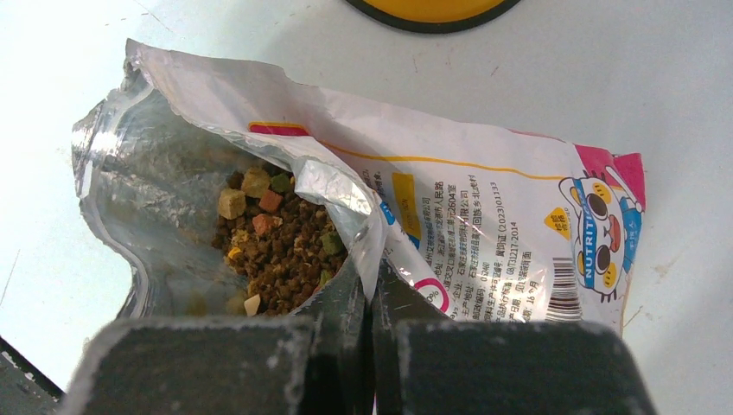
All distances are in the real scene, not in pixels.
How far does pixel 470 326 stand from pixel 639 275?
0.359 metres

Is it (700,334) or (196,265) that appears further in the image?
(700,334)

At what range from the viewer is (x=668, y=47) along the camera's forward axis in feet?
1.006

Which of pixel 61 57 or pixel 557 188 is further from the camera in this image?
pixel 61 57

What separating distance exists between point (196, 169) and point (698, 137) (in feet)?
1.282

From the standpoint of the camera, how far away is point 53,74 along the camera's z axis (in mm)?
324

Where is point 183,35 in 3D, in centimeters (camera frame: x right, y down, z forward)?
(-16.1, -15.0, 31.9)

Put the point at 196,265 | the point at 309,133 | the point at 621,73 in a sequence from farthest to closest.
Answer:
the point at 621,73, the point at 196,265, the point at 309,133

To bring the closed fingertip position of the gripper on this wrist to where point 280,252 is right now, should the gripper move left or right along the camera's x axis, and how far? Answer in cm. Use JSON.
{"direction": "left", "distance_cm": 5.7}

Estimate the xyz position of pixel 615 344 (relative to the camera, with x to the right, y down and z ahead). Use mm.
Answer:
(22, 12, 33)

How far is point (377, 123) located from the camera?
0.160 meters

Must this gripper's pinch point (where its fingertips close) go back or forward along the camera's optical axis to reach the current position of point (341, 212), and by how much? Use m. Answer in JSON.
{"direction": "back", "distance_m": 0.032}

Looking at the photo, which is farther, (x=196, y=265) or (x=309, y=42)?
(x=309, y=42)

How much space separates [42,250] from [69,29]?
197mm

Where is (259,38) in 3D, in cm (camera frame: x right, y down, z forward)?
(-9.4, -14.5, 31.7)

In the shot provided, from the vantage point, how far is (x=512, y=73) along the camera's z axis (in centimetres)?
31.1

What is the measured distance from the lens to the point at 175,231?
0.224 meters

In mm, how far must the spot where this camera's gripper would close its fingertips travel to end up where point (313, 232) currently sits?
97

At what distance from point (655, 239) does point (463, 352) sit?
14.39 inches

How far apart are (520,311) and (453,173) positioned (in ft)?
0.220

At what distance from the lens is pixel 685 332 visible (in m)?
0.315

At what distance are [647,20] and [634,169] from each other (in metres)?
0.158

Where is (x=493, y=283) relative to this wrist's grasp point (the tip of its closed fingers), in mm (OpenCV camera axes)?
(54, 14, 11)

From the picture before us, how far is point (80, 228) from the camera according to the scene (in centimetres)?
33.0

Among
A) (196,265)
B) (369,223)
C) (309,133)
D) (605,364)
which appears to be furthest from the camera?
(196,265)

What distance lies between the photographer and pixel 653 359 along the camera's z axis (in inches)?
12.45

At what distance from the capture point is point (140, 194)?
0.201 meters
